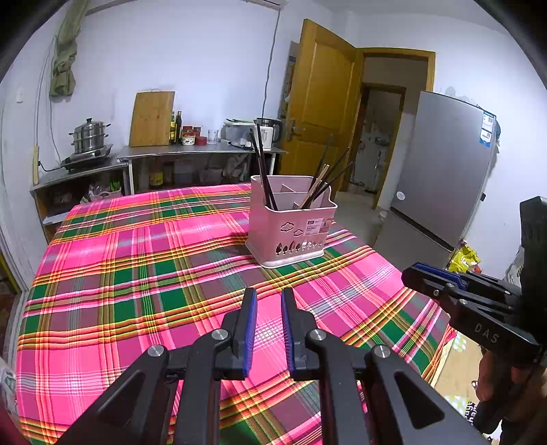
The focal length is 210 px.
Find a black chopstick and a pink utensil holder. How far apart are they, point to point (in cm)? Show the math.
Black chopstick: at (316, 195), depth ~ 34.8 cm
Pink utensil holder: at (285, 237), depth ~ 35.8 cm
Offset across the image ~ 8.8 cm
Depth offset = 35.8 - 34.8 = 1.0 cm
Straight-line distance = sqrt(offset across the image**2 + depth offset**2) = sqrt(8.8**2 + 1.0**2) = 8.9 cm
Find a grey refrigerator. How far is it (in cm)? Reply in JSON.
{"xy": [443, 176], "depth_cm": 78.8}
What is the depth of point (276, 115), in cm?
176.3
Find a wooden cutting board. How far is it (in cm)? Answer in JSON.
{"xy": [152, 109], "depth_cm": 116.0}
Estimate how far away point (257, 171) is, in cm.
180.6
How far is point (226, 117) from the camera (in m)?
1.54
